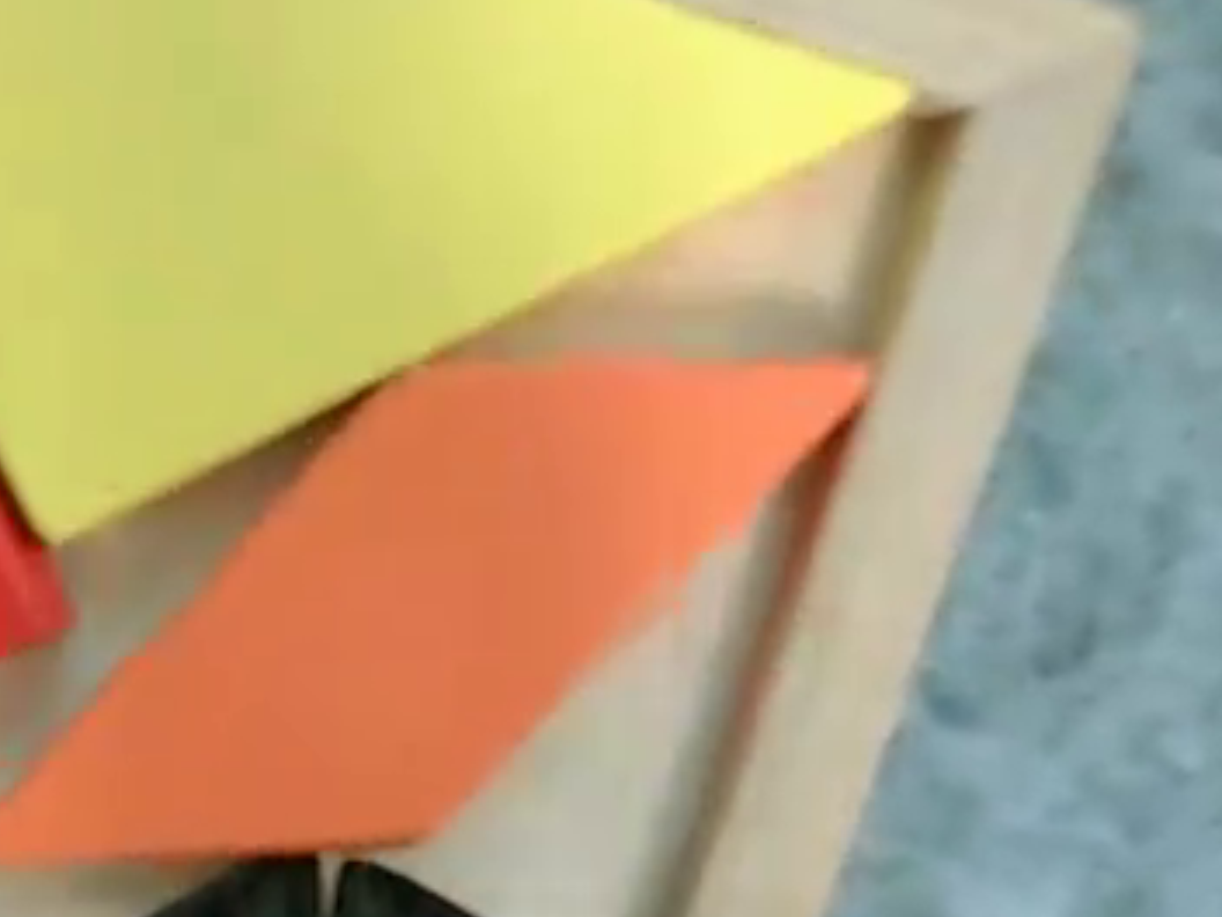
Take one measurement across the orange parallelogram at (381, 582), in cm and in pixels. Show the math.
Actual size ≈ 2.4 cm
Edge pixels: (285, 491), (534, 728)
Size in the image = √((534 − 285)² + (728 − 491)²) = 344 px
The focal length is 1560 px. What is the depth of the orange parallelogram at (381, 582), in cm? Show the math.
Depth = focal length × actual size ÷ size in the image = 1560 × 2.4 ÷ 344 = 10.9 cm
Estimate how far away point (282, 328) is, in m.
0.107
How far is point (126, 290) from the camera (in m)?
0.107
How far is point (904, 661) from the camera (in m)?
0.113
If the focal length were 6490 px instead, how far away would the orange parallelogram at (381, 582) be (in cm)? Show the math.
Depth = focal length × actual size ÷ size in the image = 6490 × 2.4 ÷ 344 = 45.3 cm
